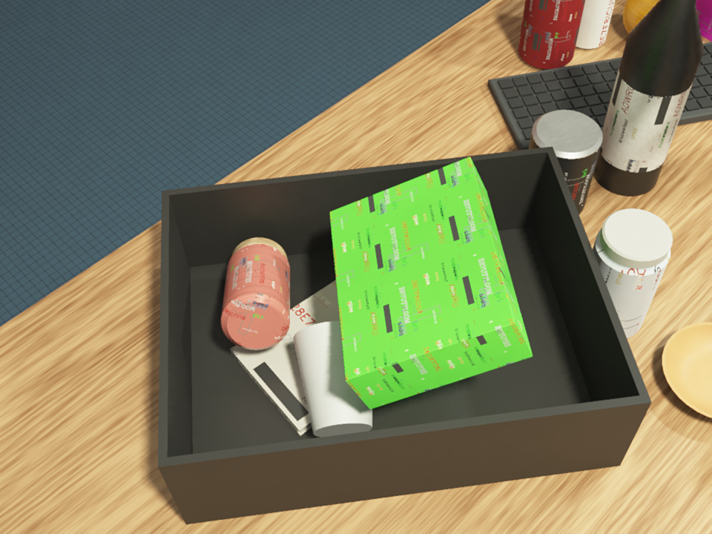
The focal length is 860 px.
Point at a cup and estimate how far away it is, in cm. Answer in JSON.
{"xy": [328, 383], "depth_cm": 77.7}
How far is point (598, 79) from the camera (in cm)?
109.8
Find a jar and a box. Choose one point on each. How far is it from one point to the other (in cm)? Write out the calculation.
Jar: at (256, 295), depth ≈ 79.9 cm
Box: at (423, 287), depth ≈ 72.8 cm
Difference across the image ≈ 15.0 cm
Depth difference = 79.9 - 72.8 = 7.1 cm
Straight-line distance = √(difference across the image² + depth difference²) = √(15.0² + 7.1²) = 16.6 cm
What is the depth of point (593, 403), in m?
0.70
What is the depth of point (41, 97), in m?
2.40
